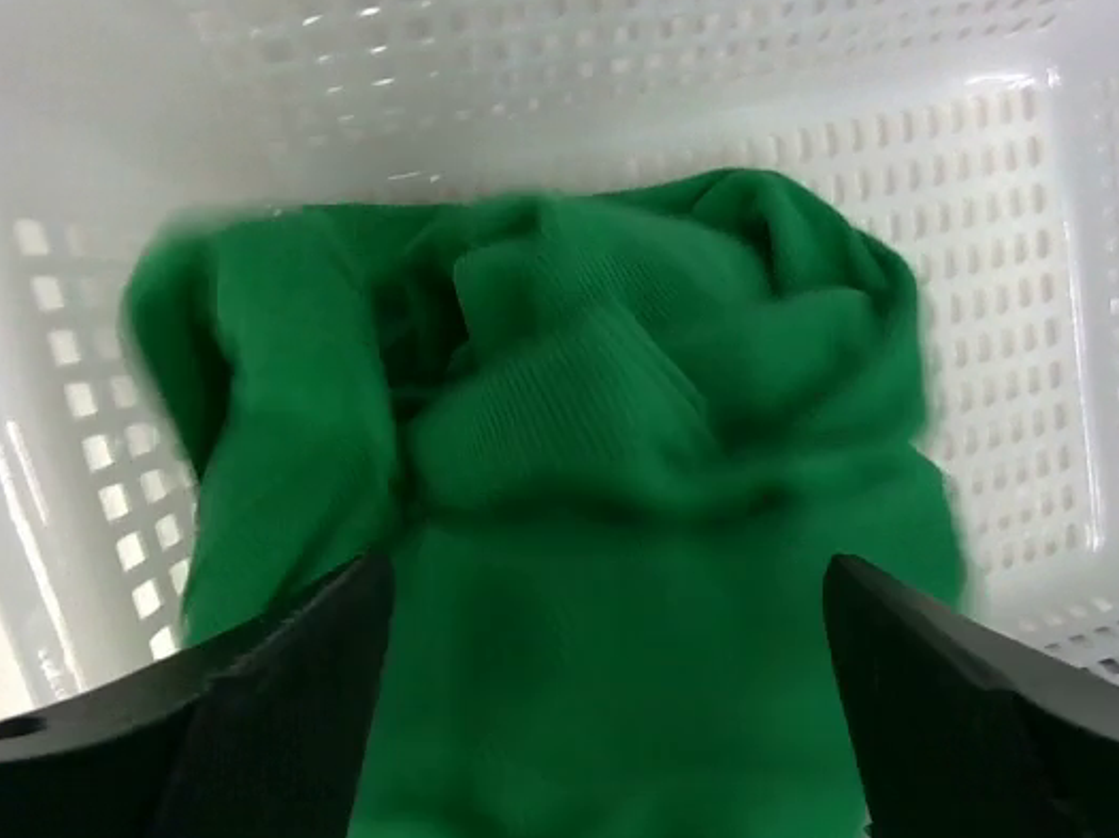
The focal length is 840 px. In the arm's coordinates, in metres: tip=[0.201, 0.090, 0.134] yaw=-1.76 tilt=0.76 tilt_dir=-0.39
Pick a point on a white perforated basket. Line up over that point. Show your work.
White perforated basket: pixel (631, 56)
Spot straight below the gripper: (603, 570)
Error right in the image ≈ 0.022 m
Error up in the image ≈ 0.119 m
Image right, in the arm's axes = (cos(yaw), sin(yaw)) = (cos(-1.76), sin(-1.76)) = (-0.188, -0.982)
Image up, in the arm's axes = (-sin(yaw), cos(yaw)) = (0.982, -0.188)
Move = error right × image right + error up × image up = 0.022 × (-0.188, -0.982) + 0.119 × (0.982, -0.188) = (0.113, -0.044) m
Goal = tip + move = (0.201, 0.090) + (0.113, -0.044) = (0.314, 0.046) m
Length of the move = √(0.113² + (-0.044)²) = 0.121 m
Lined up to begin with (within 0.02 m)? 0.121 ≥ 0.02, so no
